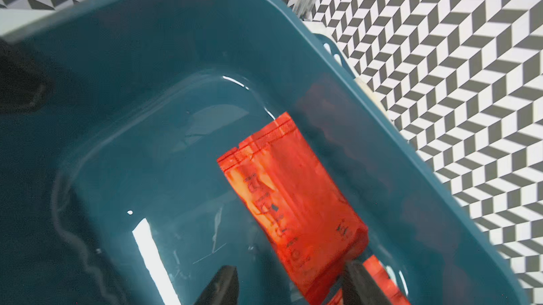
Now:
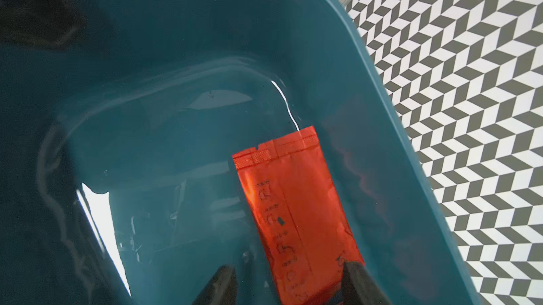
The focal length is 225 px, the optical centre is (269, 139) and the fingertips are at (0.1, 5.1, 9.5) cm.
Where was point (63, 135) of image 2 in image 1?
[68, 179]
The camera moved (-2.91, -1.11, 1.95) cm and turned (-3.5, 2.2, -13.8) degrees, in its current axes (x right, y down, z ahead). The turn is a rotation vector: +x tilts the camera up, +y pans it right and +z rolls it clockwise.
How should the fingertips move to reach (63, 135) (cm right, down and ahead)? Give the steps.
Same point in image 1: (68, 179)
Lens distortion: small
Without the rotation = (68, 179) rotated by (3.5, -2.2, 13.8) degrees = (50, 115)
Parallax in y = 115 − 135 = -20 px
Pixels from centre = 115 − 139 = -24 px
Depth = (focal length × move down − pixels from centre × move ahead) / parallax = (225 × (-1.11) − (-24) × 1.95) / (-20) = (-249.75 − (-46.8)) / (-20) = -202.95 / (-20) = 10.1 cm
Right of the camera = (x − centre x) × depth / focal length = (63 − 269) × 10.1 / 225 = -9.2 cm
Down from the camera = (y − centre y) × depth / focal length = (135 − 139) × 10.1 / 225 = -0.2 cm
From the fingertips = (right, down, depth) − fingertips = (-9.2, -0.2, 10.1) − (0.1, 5.1, 9.5) = (-9.3, -5.3, 0.6) cm
Would the fingertips close on that exact spot? no
